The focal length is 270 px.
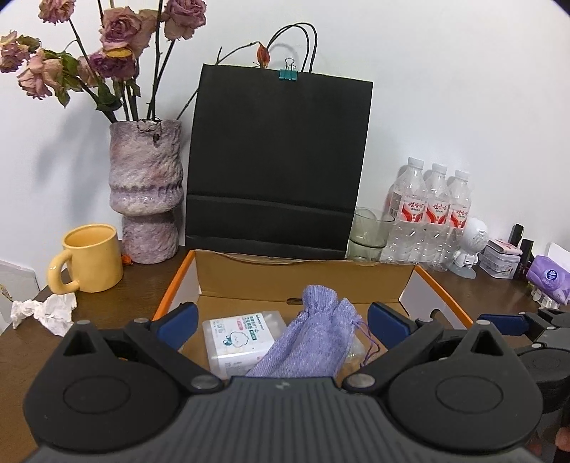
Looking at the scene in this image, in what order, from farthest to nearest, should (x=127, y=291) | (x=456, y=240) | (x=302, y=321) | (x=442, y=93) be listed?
(x=456, y=240) > (x=442, y=93) > (x=127, y=291) > (x=302, y=321)

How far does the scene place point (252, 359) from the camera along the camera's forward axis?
221mm

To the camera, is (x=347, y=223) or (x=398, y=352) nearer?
(x=398, y=352)

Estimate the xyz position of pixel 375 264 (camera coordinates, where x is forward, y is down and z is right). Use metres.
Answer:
(0.361, 0.037, 0.131)

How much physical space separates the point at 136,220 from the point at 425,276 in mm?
454

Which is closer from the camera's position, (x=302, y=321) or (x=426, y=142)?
(x=302, y=321)

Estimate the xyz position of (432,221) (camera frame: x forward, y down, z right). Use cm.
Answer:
(47.3, -3.4, 29.8)

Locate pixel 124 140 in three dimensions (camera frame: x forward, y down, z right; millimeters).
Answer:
(325, -145, -235)

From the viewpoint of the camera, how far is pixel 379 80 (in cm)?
41.8

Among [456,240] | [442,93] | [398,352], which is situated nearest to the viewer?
[398,352]

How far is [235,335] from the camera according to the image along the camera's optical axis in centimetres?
24.0

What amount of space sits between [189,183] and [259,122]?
136mm

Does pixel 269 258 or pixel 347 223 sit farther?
pixel 347 223

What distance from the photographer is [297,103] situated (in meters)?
0.342

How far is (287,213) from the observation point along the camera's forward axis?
0.395 m

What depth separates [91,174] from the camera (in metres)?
0.459

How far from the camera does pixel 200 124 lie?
0.343 m

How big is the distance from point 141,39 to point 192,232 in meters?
0.295

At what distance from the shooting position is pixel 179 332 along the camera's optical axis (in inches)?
4.48

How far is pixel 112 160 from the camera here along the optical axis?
34.3 cm

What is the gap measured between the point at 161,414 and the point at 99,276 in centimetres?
36.6

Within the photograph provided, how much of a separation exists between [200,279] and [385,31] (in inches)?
22.02

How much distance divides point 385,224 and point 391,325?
0.372 metres
